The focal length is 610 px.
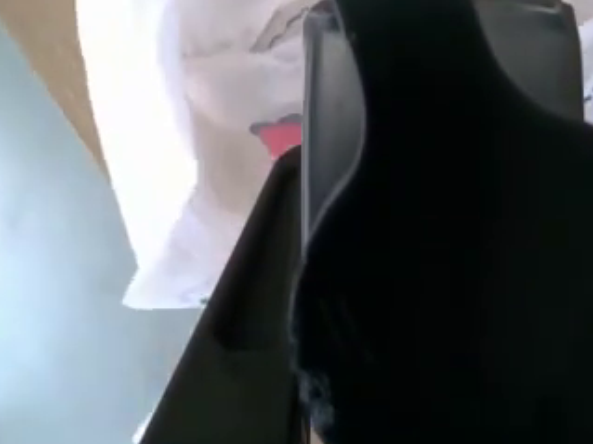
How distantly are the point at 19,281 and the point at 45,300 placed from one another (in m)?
0.092

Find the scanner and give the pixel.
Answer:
(510, 272)

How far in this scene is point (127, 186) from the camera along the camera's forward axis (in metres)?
0.237

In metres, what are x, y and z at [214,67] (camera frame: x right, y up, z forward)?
(-0.039, 0.076, 0.302)

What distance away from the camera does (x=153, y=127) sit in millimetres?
227

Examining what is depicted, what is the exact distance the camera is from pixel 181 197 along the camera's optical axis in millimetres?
247

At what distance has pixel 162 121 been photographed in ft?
0.750

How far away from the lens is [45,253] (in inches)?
58.16

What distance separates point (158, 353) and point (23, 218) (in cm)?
51.8

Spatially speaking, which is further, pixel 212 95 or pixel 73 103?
pixel 73 103

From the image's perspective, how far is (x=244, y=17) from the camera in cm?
30.1

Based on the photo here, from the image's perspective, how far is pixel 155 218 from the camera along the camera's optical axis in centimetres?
24.8

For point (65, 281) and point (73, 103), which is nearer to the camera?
point (73, 103)

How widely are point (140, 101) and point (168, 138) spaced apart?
1.8 centimetres

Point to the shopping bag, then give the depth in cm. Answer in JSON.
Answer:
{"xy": [175, 104], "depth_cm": 23.0}

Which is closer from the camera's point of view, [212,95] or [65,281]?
[212,95]

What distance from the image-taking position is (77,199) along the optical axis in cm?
144.5

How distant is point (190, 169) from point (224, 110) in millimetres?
67

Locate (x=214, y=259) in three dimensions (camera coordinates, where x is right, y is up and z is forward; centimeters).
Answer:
(-3.2, -1.5, 25.1)
